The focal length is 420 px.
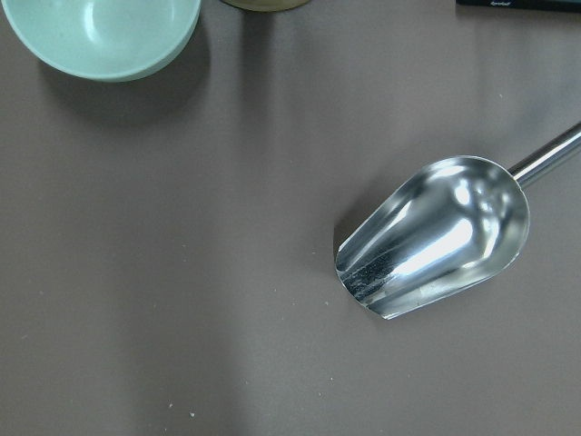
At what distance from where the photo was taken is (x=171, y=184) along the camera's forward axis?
339mm

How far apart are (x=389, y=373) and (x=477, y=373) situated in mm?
74

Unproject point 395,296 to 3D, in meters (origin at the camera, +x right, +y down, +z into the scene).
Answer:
(0.082, 0.063, 0.332)

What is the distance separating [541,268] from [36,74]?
443mm

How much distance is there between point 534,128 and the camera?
35.0 cm

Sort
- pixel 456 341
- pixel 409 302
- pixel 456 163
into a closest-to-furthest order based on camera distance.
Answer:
pixel 456 163 < pixel 409 302 < pixel 456 341

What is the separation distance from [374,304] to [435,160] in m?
0.13

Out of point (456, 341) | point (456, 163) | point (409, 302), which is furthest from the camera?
point (456, 341)

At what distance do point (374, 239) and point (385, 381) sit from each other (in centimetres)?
12.3

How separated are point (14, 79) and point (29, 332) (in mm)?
203

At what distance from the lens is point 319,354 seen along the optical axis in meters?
0.35

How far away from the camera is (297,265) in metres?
0.34

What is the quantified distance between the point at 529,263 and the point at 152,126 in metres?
0.33

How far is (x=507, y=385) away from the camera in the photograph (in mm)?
354

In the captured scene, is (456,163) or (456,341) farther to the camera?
(456,341)

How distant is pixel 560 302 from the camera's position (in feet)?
1.16

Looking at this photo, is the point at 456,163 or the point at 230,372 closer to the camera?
the point at 456,163

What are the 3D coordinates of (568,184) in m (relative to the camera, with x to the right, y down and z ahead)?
(0.233, -0.027, 0.353)

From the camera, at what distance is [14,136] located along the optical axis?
1.095 ft

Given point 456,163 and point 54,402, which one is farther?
point 54,402

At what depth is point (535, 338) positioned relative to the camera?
1.163ft

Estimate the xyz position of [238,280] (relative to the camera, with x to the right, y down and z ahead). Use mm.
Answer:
(-44, 52, 343)

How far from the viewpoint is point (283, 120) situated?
342mm
